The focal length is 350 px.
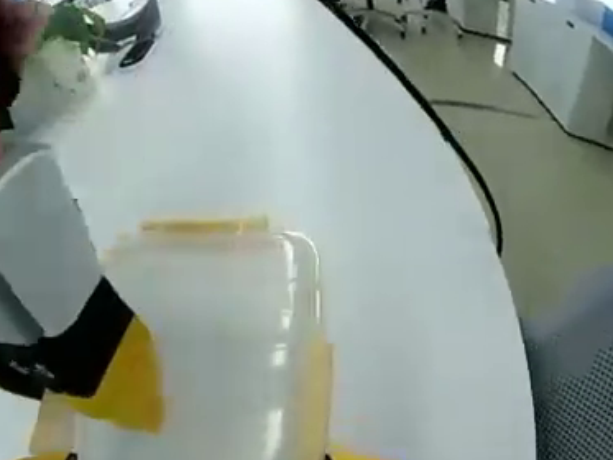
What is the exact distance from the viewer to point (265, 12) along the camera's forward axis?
0.601 meters

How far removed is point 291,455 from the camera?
0.156m

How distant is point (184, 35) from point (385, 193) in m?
0.531

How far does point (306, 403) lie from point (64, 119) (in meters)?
0.522

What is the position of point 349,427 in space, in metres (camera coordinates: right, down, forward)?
(0.029, 0.105, 0.168)

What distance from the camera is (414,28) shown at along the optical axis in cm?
244.4

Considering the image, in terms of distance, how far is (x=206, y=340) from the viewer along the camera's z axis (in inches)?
7.75

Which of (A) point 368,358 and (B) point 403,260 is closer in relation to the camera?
(A) point 368,358

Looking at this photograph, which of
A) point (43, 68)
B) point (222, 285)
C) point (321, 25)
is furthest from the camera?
point (321, 25)

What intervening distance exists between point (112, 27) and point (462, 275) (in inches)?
26.59

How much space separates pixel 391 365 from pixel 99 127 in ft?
1.409

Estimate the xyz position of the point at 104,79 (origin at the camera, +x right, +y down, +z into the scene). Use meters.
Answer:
(-0.323, -0.281, 0.493)

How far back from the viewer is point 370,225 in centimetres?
25.3

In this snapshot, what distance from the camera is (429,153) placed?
0.303m

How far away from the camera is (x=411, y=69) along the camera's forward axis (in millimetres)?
1961

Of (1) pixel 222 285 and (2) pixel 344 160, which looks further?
(2) pixel 344 160

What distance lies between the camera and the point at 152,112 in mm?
384

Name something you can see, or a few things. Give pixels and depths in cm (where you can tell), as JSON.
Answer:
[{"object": "clear plastic food container", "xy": [206, 390]}, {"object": "white table", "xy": [255, 110], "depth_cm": 35.8}, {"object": "green plant", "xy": [71, 28], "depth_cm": 37.2}]
